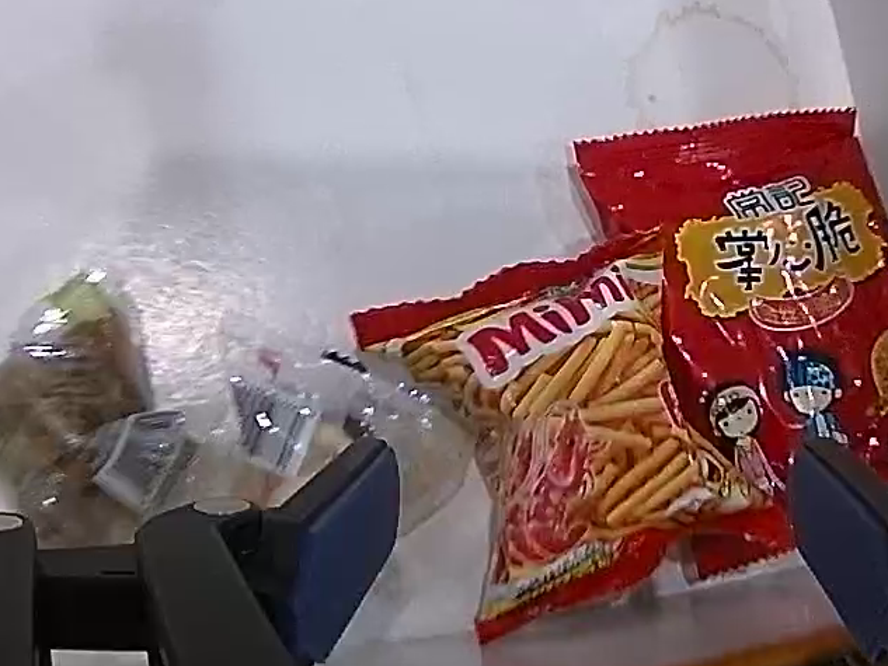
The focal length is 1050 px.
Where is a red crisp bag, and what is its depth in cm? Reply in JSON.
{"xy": [546, 355], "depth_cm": 23.7}
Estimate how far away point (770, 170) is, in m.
0.30
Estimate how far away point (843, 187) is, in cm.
30.2
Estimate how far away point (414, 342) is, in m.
0.24
